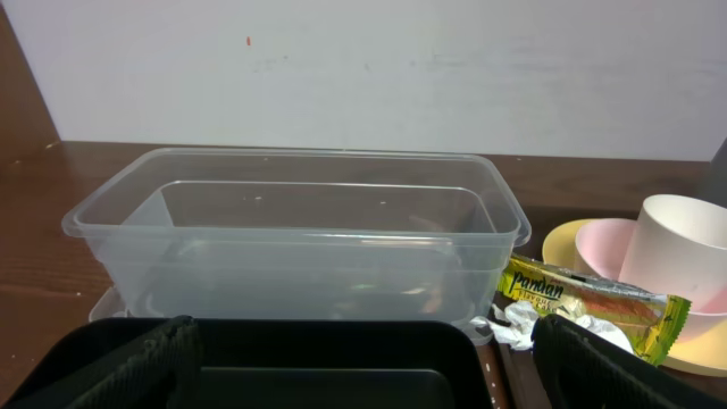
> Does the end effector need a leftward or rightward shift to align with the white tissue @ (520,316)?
Right, as far as I can tell.
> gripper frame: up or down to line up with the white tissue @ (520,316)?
In the gripper's frame, pointing straight at the white tissue @ (520,316) requires the gripper to move down.
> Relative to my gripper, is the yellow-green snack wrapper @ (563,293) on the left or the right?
Going by the photo, right.
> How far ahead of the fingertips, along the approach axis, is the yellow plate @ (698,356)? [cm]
About 12.3 cm along the axis.
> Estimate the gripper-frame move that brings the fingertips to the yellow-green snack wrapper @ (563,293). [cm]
It's 15.0 cm to the right, 11.1 cm down and 15.0 cm forward in the gripper's frame.
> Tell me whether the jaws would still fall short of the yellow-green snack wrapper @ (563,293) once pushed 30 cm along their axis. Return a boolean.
false
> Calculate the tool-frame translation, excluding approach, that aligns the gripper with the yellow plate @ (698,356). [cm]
To center the yellow plate @ (698,356) on the tool axis, the gripper moves 24.4 cm to the right and 14.6 cm down.
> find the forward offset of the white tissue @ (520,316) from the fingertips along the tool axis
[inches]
5.4 in ahead.
